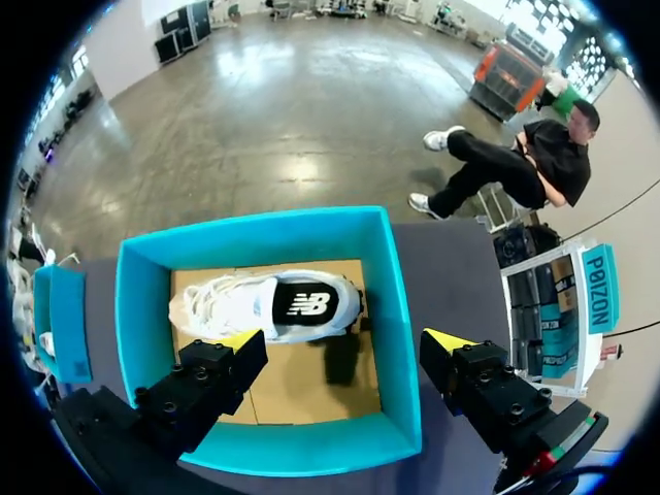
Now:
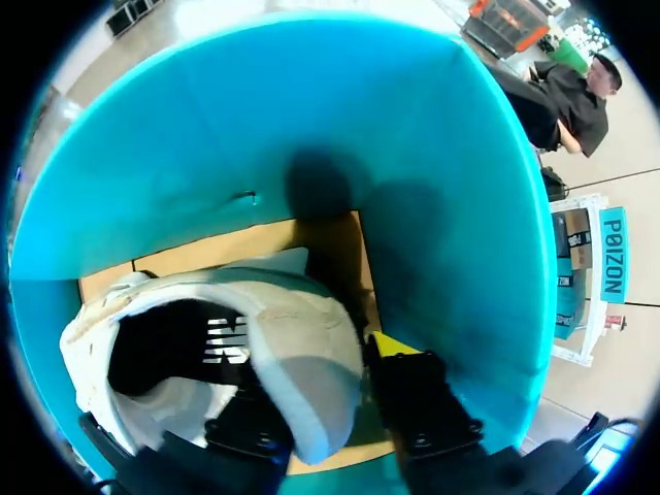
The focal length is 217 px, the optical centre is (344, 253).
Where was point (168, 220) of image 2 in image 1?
[283, 250]
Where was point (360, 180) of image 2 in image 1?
[360, 245]
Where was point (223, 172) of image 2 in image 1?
[316, 238]
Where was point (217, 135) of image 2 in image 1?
[321, 229]
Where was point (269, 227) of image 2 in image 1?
[320, 263]
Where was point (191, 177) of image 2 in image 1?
[306, 237]
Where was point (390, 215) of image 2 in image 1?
[369, 258]
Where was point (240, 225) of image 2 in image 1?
[308, 259]
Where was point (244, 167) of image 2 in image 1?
[323, 238]
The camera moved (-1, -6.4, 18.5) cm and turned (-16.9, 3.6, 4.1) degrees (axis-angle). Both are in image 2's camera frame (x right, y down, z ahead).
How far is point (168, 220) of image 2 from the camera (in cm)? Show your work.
Match in image 1: (283, 250)
Lens distortion: too large to triangulate
Depth by eye ≈ 9.0 cm
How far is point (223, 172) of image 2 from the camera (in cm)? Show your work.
Match in image 1: (316, 238)
Lens distortion: too large to triangulate
Depth by eye ≈ 7.1 cm
